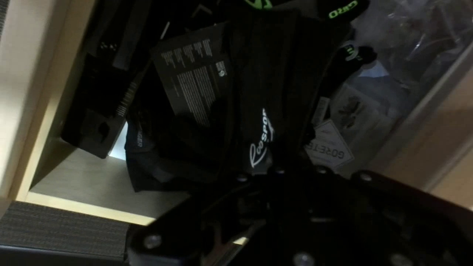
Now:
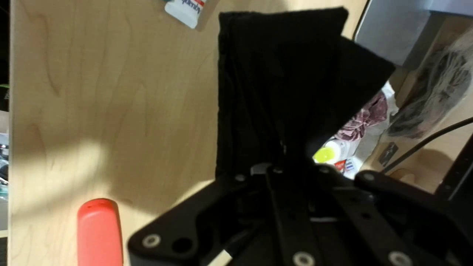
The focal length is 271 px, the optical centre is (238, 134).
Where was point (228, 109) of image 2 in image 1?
moved
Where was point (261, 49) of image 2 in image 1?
moved
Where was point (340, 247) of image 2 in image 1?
on the gripper
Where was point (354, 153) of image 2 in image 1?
out of view
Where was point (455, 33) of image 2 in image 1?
out of view
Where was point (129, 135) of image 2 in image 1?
out of view
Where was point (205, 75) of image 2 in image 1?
out of view
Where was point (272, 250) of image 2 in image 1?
on the gripper
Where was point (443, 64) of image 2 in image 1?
out of view
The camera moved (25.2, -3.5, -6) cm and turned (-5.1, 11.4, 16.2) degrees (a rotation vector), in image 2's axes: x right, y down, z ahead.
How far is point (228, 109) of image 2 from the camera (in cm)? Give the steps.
In image 1: it moved, so can't triangulate
Depth by eye ≈ 13.9 cm
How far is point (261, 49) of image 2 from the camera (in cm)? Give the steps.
In image 1: it moved, so can't triangulate
Depth by eye ≈ 12.7 cm
